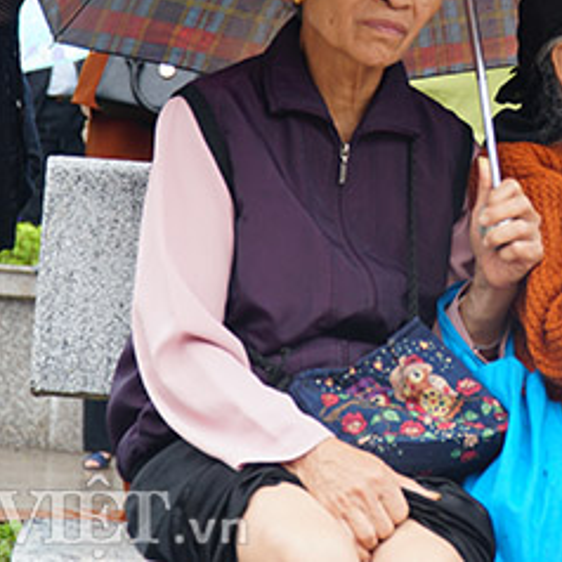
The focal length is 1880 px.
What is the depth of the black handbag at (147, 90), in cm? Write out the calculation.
Opposite edges: (106, 62), (196, 77)
Actual span ≈ 25.1 cm
Apparent span = sqrt((196 - 106)^2 + (77 - 62)^2) = 91 px
Distance = focal length * actual span / apparent span = 1880 * 25.1 / 91 = 518.5 cm
